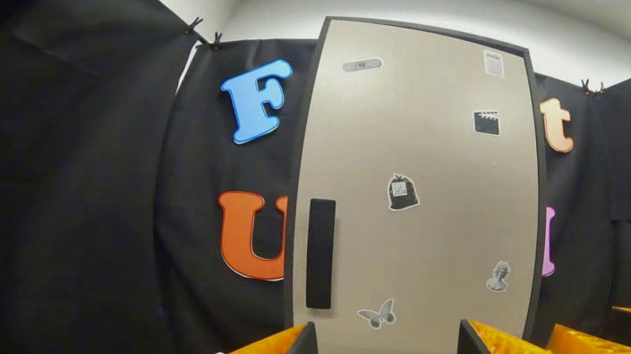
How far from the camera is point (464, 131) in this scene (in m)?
0.36

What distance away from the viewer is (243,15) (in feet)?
4.36

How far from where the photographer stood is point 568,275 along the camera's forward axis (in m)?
0.63

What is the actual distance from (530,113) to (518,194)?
0.519 feet

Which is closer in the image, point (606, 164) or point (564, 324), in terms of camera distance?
point (564, 324)

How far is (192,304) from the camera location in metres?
0.78

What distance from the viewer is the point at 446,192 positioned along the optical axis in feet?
1.12

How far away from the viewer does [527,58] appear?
1.220 ft

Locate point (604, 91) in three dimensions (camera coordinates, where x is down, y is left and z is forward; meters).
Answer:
(-0.497, -1.207, 0.720)

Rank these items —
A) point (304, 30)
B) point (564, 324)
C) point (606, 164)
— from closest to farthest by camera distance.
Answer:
1. point (564, 324)
2. point (606, 164)
3. point (304, 30)

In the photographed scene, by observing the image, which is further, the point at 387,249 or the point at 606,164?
the point at 606,164

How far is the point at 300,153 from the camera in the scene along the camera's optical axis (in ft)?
1.23

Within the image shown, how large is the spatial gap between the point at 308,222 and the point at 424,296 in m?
0.18

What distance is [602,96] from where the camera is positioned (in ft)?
2.42

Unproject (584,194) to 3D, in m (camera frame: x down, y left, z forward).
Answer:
(0.049, -0.967, 0.700)

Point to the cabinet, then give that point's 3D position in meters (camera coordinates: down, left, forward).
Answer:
[413,233], at (0.081, -0.120, 0.335)

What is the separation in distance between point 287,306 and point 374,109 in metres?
0.32

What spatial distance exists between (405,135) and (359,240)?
0.17 m
